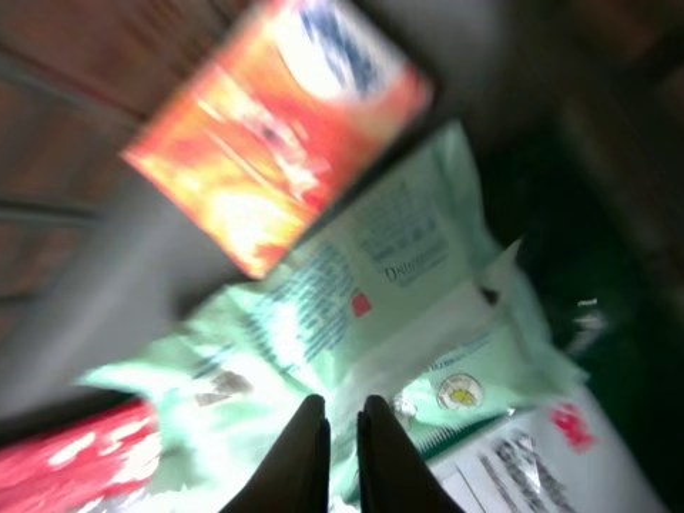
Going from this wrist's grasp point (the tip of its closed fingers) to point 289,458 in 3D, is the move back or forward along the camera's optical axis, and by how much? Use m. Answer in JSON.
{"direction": "back", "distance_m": 0.026}

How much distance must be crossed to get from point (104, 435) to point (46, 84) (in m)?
0.113

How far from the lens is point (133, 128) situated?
0.438 feet

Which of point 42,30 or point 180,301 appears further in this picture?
point 180,301

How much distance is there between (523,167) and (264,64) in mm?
86

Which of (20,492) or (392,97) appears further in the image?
(20,492)

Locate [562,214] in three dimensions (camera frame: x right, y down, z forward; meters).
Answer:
(0.071, -0.014, 0.149)

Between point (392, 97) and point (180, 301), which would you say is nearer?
point (392, 97)

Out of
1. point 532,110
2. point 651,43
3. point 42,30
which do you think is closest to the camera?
point 42,30

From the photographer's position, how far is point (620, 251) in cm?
14.8

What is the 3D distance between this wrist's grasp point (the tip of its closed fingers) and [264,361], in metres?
0.045

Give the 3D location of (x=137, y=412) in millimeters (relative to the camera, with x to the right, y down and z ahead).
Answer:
(-68, 52, 152)

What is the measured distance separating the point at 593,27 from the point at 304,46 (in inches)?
3.37

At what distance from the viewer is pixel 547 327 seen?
14.8 cm

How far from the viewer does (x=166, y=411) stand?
14.4cm

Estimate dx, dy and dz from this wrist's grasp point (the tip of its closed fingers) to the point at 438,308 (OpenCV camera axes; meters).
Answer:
(0.029, -0.019, 0.035)

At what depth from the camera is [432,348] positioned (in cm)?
13.1

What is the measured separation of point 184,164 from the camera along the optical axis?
13.2 centimetres

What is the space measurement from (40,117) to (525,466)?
0.552 ft

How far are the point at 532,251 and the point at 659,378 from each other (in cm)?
5.9

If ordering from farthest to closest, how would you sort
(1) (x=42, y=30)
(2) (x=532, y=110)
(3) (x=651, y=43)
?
(2) (x=532, y=110) > (3) (x=651, y=43) > (1) (x=42, y=30)

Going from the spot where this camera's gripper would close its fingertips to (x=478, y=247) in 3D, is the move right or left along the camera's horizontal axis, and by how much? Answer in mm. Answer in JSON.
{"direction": "right", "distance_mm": 40}

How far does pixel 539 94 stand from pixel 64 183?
0.472 feet

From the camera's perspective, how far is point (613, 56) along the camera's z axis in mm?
137

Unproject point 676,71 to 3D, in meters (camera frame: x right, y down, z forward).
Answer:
(0.092, -0.051, 0.126)

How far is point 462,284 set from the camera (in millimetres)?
130

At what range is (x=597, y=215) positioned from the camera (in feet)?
0.486
